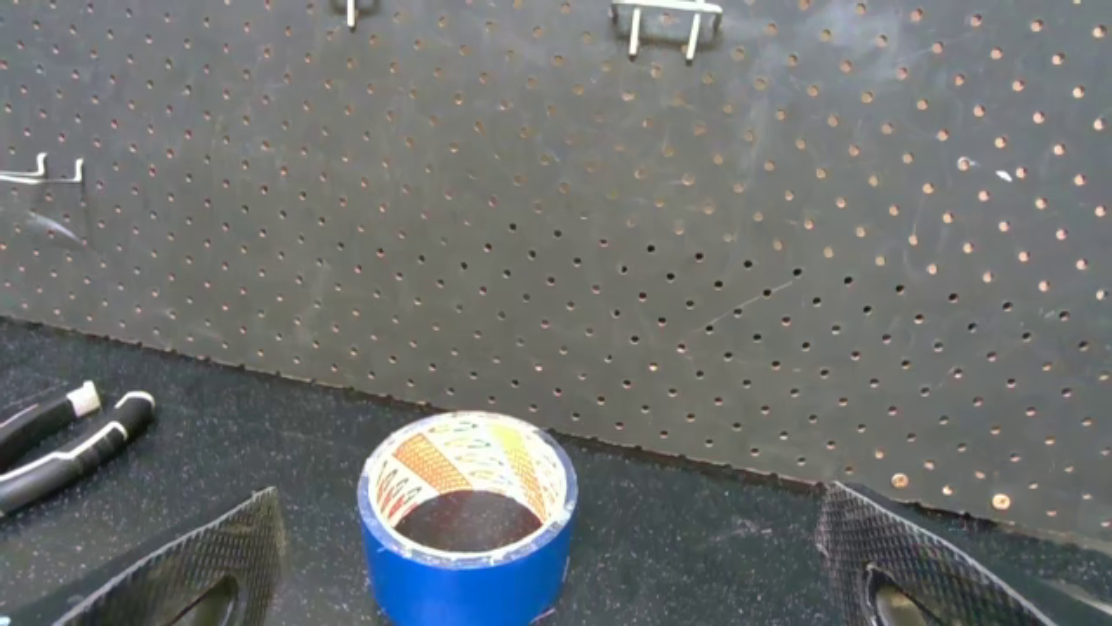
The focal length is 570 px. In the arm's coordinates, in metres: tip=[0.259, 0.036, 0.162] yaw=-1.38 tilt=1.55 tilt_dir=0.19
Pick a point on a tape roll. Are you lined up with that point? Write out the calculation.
Tape roll: at (469, 451)
Going straight down, the gripper lands: below the image
Error right in the image ≈ -0.032 m
Error up in the image ≈ 0.140 m
Image right, in the arm's axes = (cos(yaw), sin(yaw)) = (cos(-1.38), sin(-1.38)) = (0.190, -0.982)
Image up, in the arm's axes = (-sin(yaw), cos(yaw)) = (0.982, 0.190)
Move = error right × image right + error up × image up = -0.032 × (0.190, -0.982) + 0.140 × (0.982, 0.190) = (0.131, 0.058) m
Goal = tip + move = (0.259, 0.036) + (0.131, 0.058) = (0.390, 0.094) m
Distance to move = √(0.131² + 0.058²) = 0.143 m
Lined up (within 0.02 m)? 0.143 ≥ 0.02, so no
